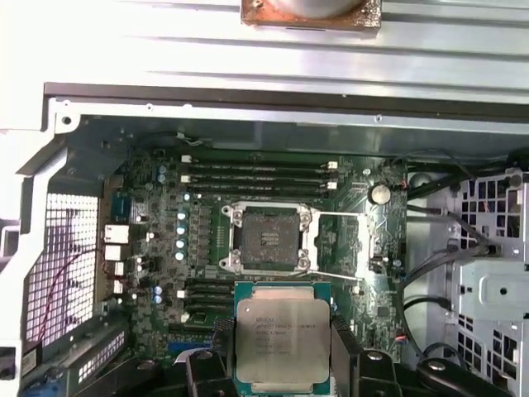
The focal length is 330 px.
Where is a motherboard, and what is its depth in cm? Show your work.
Pixel: (217, 218)
Opposite edges: (131, 255), (404, 255)
Size in the image = 404 - 131 = 273 px
Real size ≈ 28.5 cm
Distance from the camera = focal length × real size / size in the image = 330 × 28.5 / 273 = 34.5 cm
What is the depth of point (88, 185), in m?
0.280
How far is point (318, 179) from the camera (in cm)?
34.3
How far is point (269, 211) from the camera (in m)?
0.343
